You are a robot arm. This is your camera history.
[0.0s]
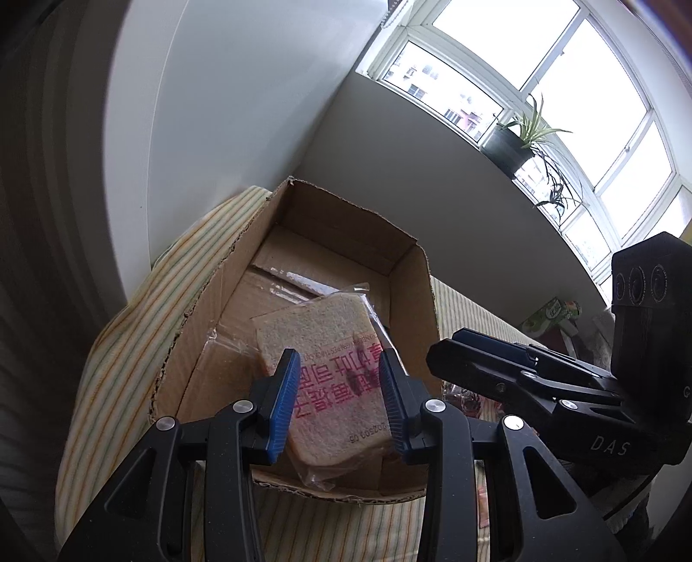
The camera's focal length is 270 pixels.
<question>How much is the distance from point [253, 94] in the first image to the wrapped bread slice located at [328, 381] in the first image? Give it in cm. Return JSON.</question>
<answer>{"result_cm": 24.6}</answer>
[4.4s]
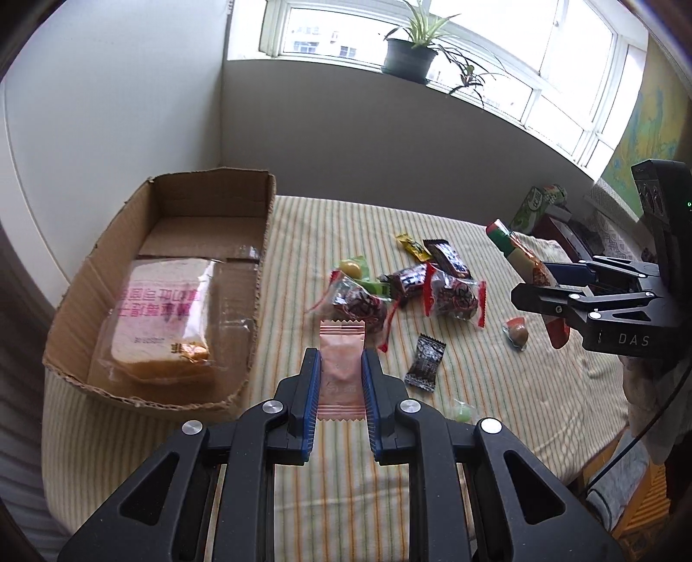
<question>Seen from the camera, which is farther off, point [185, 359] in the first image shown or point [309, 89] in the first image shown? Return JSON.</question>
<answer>{"result": "point [309, 89] in the first image shown"}</answer>
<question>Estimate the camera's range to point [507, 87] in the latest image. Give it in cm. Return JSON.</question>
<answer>{"result_cm": 104.5}</answer>
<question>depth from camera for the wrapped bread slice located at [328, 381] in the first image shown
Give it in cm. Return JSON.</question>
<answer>{"result_cm": 14.7}</answer>
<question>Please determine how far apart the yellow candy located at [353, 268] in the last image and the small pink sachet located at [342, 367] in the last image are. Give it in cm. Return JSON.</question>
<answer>{"result_cm": 15.7}</answer>
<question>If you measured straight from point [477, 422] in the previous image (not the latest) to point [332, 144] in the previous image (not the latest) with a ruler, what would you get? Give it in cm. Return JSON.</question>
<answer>{"result_cm": 72.6}</answer>
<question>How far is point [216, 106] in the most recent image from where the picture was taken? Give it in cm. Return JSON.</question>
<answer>{"result_cm": 52.3}</answer>
